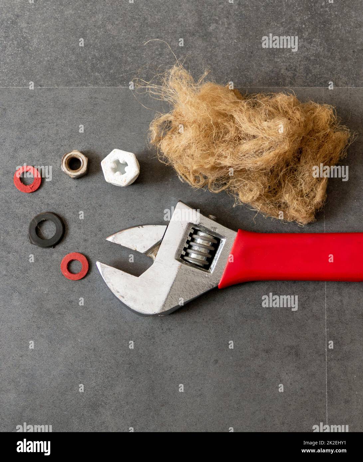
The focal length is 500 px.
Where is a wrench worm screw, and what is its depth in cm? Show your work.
Position in the image: (200, 248)
Edge pixels: (198, 265), (201, 231)
Size in the image = sqrt((201 - 198)^2 + (265 - 231)^2) = 34 px
True size: about 2.2 cm
Depth = focal length * true size / size in the image = 500 * 2.2 / 34 = 32.4 cm
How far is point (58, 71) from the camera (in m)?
0.340
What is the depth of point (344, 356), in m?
0.330
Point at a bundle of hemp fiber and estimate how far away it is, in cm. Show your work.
Position in the image: (247, 143)
Edge pixels: (142, 86), (327, 178)
Size in the image = sqrt((327 - 142)^2 + (178 - 86)^2) = 207 px
True size: about 13.2 cm
Depth = focal length * true size / size in the image = 500 * 13.2 / 207 = 31.9 cm
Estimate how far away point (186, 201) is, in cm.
33.5
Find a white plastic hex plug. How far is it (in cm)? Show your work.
Position in the image: (120, 168)
Edge pixels: (100, 162), (138, 173)
Size in the image = sqrt((138 - 100)^2 + (173 - 162)^2) = 40 px
True size: about 2.5 cm
Depth = focal length * true size / size in the image = 500 * 2.5 / 40 = 31.2 cm
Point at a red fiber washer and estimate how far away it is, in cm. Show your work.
Position in the image: (27, 186)
Edge pixels: (16, 171), (38, 187)
Size in the image = sqrt((38 - 16)^2 + (187 - 171)^2) = 27 px
True size: about 1.9 cm
Depth = focal length * true size / size in the image = 500 * 1.9 / 27 = 35.2 cm
